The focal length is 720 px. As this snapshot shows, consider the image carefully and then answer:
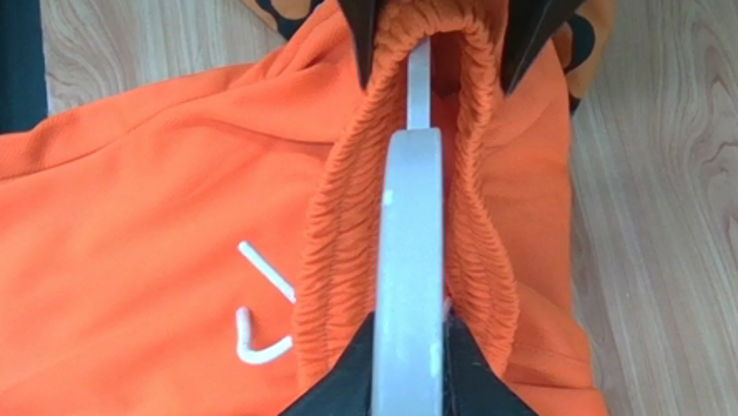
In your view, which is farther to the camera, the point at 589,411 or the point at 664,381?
the point at 664,381

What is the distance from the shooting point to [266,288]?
35.3cm

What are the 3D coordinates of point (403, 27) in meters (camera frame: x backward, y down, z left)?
(-0.217, -0.053, -0.010)

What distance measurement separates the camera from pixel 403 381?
8.8cm

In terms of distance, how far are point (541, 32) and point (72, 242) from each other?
24.5cm

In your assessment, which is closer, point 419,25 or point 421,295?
point 421,295

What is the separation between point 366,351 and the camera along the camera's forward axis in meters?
0.119

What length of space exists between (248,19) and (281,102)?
0.272 ft

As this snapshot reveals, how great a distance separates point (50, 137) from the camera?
1.230 ft

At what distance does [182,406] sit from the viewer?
13.58 inches

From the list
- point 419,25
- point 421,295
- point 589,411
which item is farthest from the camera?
point 589,411

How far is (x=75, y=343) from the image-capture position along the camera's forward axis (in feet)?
1.111

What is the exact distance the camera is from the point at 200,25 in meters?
0.409

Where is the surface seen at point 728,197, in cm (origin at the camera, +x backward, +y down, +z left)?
(-39.2, -0.6, -20.3)

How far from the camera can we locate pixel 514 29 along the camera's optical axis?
0.802 ft

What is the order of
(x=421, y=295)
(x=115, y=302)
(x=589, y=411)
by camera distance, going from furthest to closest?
(x=115, y=302) → (x=589, y=411) → (x=421, y=295)

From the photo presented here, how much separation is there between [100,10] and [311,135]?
15.1 cm

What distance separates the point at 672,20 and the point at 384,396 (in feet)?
1.332

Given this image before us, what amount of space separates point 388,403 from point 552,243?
0.901 ft

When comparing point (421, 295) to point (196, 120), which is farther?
point (196, 120)

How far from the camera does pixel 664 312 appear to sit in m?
0.371

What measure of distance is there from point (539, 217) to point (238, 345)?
15.8cm

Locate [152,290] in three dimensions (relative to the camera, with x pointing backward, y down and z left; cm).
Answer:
(-35.1, 4.0, 10.4)
